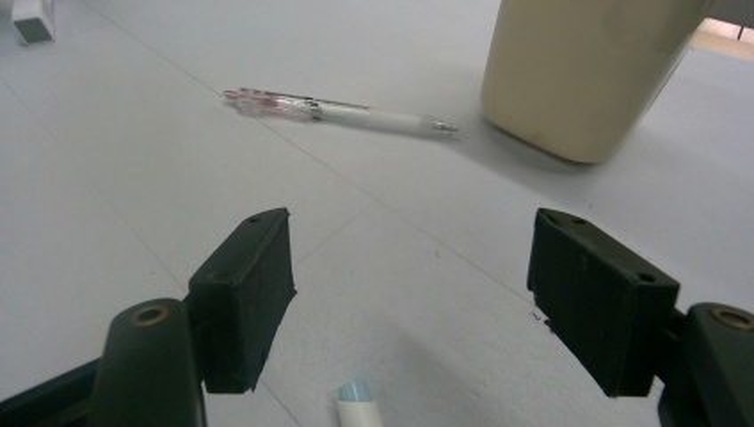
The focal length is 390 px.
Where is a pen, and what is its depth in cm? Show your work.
Position in the image: (344, 111)
Edges: (224, 99), (455, 126)
Size in the image = sqrt((455 - 224)^2 + (126 - 99)^2) = 233 px
Physical size ≈ 15.0 cm
Depth = focal length * physical size / size in the image = 390 * 15.0 / 233 = 25.1 cm
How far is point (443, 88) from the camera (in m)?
0.264
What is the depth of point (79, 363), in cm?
14.0
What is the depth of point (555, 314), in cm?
8.8
